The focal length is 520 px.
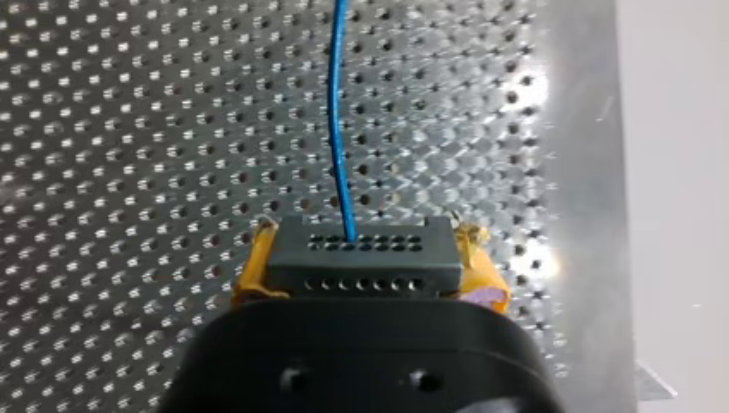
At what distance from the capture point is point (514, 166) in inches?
13.88

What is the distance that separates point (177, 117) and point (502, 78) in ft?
0.732

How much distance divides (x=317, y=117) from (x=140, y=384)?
21.9 centimetres

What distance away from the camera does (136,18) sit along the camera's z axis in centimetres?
35.5

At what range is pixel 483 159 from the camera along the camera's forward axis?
352 mm

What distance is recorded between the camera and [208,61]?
35.5 cm

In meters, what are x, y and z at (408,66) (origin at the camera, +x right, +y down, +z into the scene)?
(0.028, -0.104, 0.350)

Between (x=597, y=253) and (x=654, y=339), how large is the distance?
0.248 ft

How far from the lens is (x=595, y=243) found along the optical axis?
13.91 inches

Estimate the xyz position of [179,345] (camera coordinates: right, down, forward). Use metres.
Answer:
(-0.127, 0.084, 0.353)

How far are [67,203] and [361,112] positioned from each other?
0.210 meters

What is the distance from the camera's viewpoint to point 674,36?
358 mm

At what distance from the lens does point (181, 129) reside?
35.2 cm

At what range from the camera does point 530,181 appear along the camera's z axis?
35.3 cm

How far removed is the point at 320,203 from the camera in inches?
13.72

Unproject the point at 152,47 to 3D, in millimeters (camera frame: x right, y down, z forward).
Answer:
(-147, -119, 358)

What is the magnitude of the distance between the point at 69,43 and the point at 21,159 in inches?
3.35

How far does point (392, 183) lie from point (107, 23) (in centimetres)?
22.3
